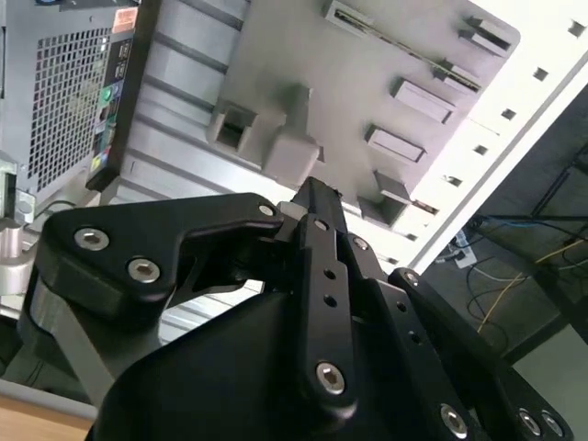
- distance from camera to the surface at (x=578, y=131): 113.2 cm
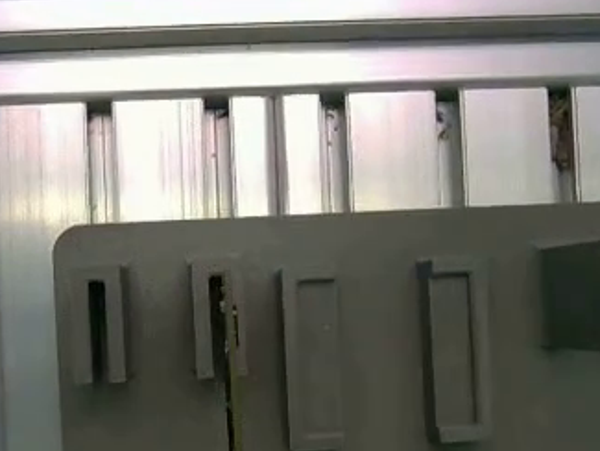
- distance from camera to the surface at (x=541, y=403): 24.9 cm
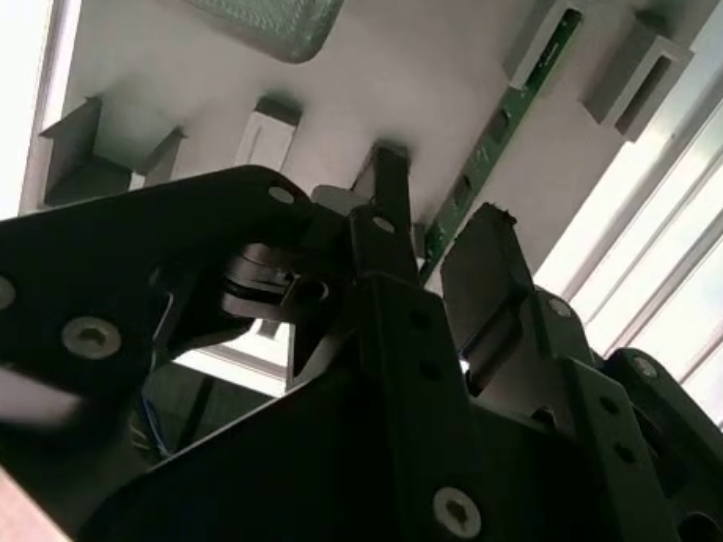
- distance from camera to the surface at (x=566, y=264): 27.9 cm
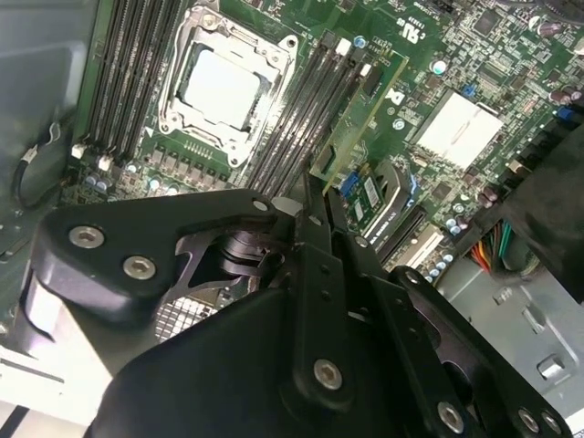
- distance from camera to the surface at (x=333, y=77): 24.2 cm
